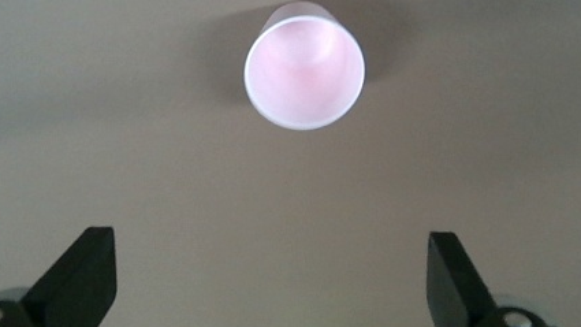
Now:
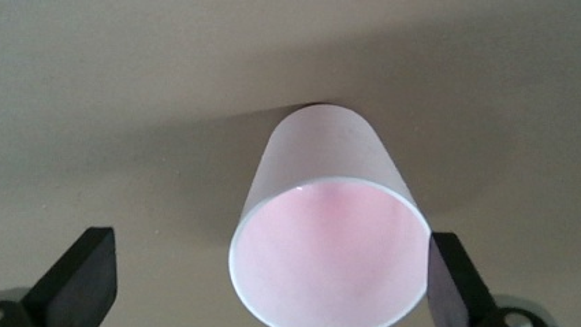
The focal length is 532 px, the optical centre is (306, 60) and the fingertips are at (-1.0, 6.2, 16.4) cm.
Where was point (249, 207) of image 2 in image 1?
[256, 39]
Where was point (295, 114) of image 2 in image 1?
[282, 7]
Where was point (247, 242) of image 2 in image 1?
[256, 58]
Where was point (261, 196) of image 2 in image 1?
[265, 30]
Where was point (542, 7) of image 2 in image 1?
out of view
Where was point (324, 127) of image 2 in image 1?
[300, 7]
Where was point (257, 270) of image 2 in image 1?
[262, 77]
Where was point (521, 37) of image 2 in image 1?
out of view
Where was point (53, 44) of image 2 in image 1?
out of view
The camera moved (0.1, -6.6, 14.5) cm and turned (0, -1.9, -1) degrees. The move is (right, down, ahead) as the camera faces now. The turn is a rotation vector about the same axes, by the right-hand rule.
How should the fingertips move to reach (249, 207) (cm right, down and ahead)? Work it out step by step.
In image 1: (256, 39)
Lens distortion: small
With the camera's turn undone = (256, 39) rotated by (0, 1.9, 1) degrees = (274, 38)
Disparity in y = 38 - 207 = -169 px
Pixels from centre = 38 - 60 = -22 px
Depth = (focal length * move down - pixels from centre * move ahead) / disparity = (532 * (-6.6) - (-22) * 14.5) / (-169) = (-3511.2 - (-319)) / (-169) = -3192.2 / (-169) = 18.9 cm
Right of the camera = (x - centre x) * depth / focal length = (249 - 306) * 18.9 / 532 = -2.0 cm
Down from the camera = (y - centre y) * depth / focal length = (207 - 60) * 18.9 / 532 = 5.2 cm
From the fingertips = (right, down, depth) - fingertips = (-2.0, 5.2, 18.9) - (-1.0, 6.2, 16.4) = (-1.0, -1.0, 2.5) cm
Between the fingers? no
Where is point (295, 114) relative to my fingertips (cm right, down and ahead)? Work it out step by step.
In image 1: (282, 7)
Lens distortion: small
With the camera's turn undone = (282, 7) rotated by (0, 1.9, 1) degrees = (301, 7)
Disparity in y = 7 - 114 = -107 px
Pixels from centre = 7 - 60 = -53 px
Depth = (focal length * move down - pixels from centre * move ahead) / disparity = (532 * (-6.6) - (-53) * 14.5) / (-107) = (-3511.2 - (-768.5)) / (-107) = -2742.7 / (-107) = 25.6 cm
Right of the camera = (x - centre x) * depth / focal length = (295 - 306) * 25.6 / 532 = -0.5 cm
Down from the camera = (y - centre y) * depth / focal length = (114 - 60) * 25.6 / 532 = 2.6 cm
From the fingertips = (right, down, depth) - fingertips = (-0.5, 2.6, 25.6) - (-1.0, 6.2, 16.4) = (0.5, -3.6, 9.2) cm
Between the fingers? no
